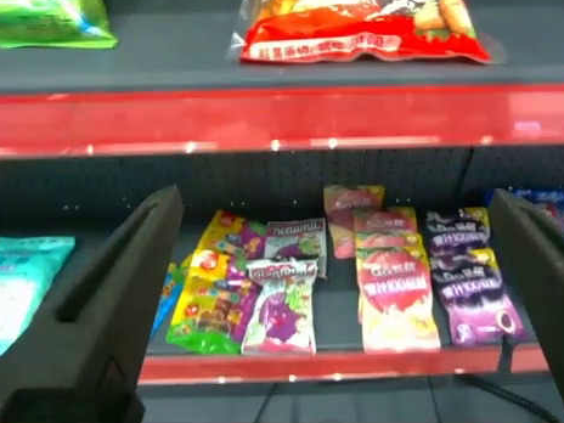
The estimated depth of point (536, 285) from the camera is 0.09 m.
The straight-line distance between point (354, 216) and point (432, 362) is 0.28 m.
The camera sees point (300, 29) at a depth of 0.28 m.
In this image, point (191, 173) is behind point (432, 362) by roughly 0.15 m.
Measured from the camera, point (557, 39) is 0.30 m away.
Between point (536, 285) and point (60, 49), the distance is 0.36 m.
